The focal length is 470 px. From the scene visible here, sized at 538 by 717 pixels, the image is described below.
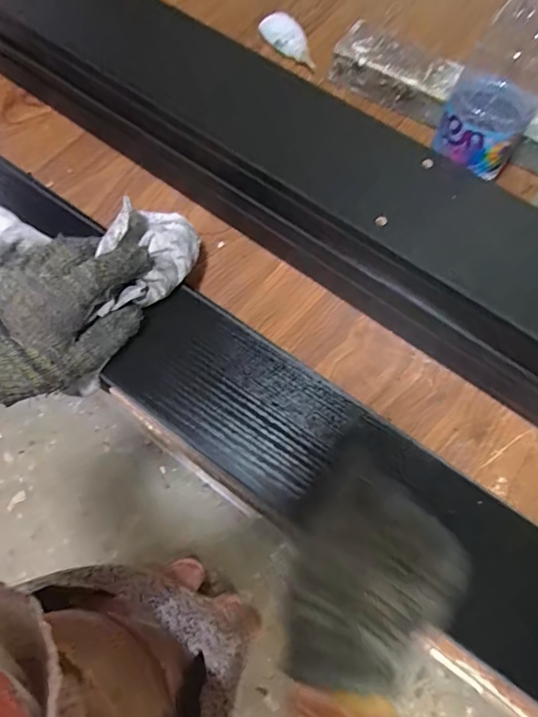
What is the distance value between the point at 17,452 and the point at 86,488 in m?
0.206

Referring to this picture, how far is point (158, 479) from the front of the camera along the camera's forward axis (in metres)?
1.190

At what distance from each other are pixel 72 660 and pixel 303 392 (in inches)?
10.12

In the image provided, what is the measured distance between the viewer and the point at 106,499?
117.3cm

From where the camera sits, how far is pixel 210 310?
37.5 cm

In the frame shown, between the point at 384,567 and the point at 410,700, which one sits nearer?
the point at 384,567

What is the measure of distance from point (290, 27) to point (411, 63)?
0.484 feet

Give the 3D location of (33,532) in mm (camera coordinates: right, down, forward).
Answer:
(-563, 417, 1130)

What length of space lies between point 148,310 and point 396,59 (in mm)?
389

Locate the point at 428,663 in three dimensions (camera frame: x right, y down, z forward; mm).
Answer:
(351, 672, 1042)

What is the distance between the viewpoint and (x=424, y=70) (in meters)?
0.503

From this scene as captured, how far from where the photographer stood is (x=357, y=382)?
1.316 feet

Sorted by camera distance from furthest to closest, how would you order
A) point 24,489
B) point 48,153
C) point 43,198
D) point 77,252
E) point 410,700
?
point 24,489 > point 410,700 > point 48,153 > point 43,198 > point 77,252

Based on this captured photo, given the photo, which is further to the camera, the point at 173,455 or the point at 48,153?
the point at 173,455

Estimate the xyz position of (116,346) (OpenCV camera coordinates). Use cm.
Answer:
(-11.4, -0.9, 35.3)

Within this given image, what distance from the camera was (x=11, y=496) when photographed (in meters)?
1.165

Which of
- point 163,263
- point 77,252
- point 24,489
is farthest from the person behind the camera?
point 24,489

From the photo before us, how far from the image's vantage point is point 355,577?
0.250 meters

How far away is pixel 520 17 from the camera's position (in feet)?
1.145

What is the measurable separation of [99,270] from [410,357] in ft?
0.860

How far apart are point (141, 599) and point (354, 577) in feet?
1.585

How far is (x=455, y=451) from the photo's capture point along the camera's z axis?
38.4 centimetres

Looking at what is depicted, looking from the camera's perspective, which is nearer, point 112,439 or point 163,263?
point 163,263
